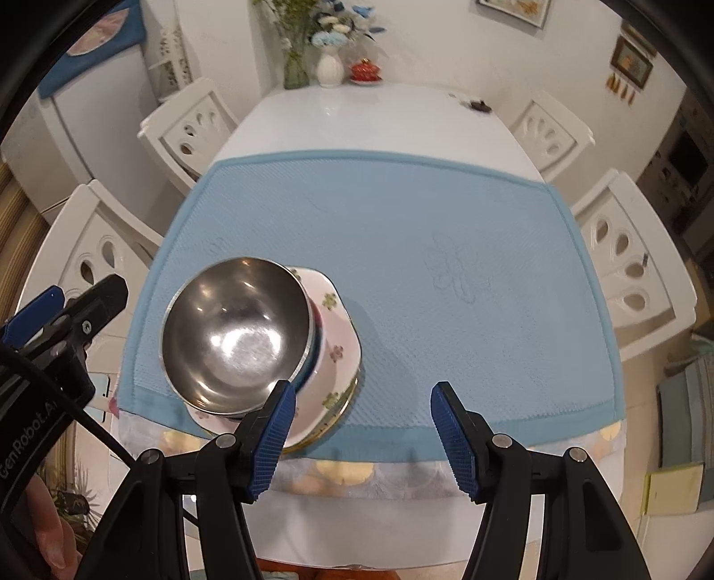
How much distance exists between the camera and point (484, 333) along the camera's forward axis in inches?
12.29

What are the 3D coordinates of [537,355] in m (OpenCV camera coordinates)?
(0.230, 0.051, 0.300)

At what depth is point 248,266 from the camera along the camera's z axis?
0.643 feet

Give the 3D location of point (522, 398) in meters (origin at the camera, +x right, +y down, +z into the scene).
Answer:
(0.195, 0.098, 0.277)

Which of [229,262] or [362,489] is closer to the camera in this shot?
[229,262]

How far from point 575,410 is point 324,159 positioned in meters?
0.575

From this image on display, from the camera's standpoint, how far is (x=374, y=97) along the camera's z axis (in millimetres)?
639

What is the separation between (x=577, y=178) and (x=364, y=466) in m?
0.774

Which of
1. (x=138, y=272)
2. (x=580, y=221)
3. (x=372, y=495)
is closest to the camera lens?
(x=372, y=495)

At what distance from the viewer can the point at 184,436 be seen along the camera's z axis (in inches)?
9.74

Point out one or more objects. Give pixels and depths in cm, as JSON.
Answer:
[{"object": "steel bowl", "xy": [237, 330], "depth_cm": 20.6}]

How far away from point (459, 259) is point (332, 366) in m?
0.232

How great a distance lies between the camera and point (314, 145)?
1.591ft

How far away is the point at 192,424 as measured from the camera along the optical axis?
0.825 feet

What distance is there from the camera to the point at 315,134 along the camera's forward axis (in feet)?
1.672

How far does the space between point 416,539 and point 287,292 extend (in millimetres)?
280

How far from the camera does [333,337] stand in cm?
26.6

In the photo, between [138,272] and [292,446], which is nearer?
[292,446]
